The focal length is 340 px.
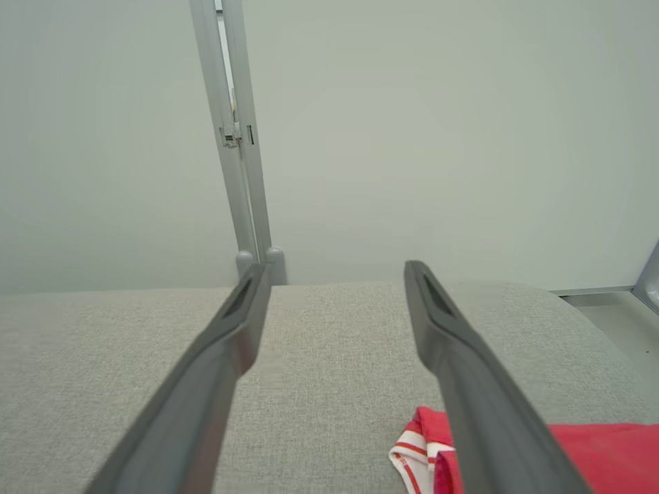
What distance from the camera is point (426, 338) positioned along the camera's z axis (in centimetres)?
8.8

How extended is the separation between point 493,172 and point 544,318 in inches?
15.43

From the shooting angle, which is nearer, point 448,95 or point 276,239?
point 448,95

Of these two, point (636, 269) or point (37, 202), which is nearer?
point (37, 202)

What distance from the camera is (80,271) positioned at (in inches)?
28.12

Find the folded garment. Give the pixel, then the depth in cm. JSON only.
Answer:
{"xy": [629, 456], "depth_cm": 19.5}

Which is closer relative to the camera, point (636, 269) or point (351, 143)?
point (351, 143)

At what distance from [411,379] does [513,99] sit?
55.9 centimetres

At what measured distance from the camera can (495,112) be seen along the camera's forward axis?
61.1 centimetres

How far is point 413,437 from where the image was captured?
0.229 meters

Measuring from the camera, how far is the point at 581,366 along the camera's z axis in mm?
302

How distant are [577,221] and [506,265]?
174mm

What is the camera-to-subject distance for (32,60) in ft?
1.691

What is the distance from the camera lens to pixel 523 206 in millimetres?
709

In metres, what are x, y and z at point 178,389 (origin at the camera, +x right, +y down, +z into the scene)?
(-0.030, 0.029, 0.067)

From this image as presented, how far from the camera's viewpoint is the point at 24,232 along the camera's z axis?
66.0 centimetres

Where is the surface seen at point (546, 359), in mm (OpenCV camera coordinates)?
(198, 103, 306)

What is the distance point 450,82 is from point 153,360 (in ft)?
1.990
